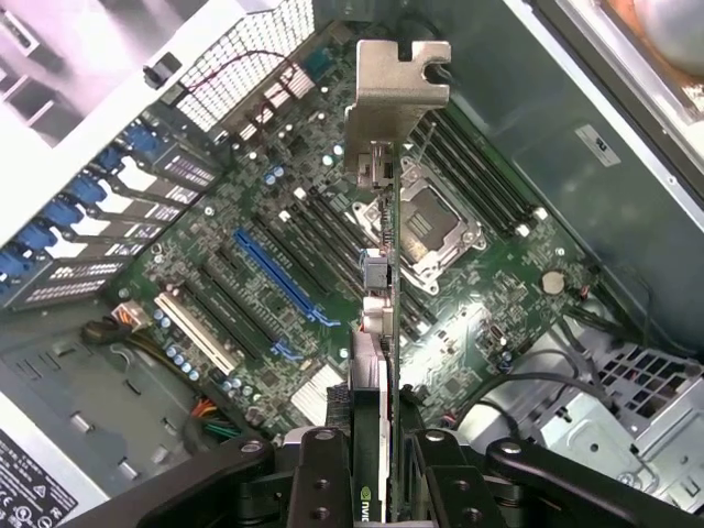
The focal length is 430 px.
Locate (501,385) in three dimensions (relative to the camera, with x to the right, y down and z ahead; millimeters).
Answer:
(133, 103, 382)

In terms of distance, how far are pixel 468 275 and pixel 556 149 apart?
12.2cm

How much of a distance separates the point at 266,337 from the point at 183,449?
0.10 metres

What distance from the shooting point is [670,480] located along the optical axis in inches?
11.78

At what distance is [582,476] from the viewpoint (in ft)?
0.29

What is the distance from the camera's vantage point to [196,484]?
8.4cm

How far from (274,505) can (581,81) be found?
232 millimetres

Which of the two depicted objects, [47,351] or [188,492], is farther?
[47,351]

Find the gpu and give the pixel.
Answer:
[380, 331]

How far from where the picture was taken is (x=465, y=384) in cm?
37.2

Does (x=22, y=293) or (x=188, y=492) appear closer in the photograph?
(x=188, y=492)

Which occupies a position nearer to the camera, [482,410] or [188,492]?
[188,492]

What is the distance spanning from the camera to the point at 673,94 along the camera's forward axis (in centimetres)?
38.8

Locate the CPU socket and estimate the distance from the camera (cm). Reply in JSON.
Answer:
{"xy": [435, 226], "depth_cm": 36.3}

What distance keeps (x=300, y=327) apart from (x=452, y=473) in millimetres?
288

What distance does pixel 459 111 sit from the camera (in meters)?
0.36

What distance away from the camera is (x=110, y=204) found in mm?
255

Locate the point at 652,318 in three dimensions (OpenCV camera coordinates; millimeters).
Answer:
(255, 42, 362)

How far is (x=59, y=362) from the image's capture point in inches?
10.57
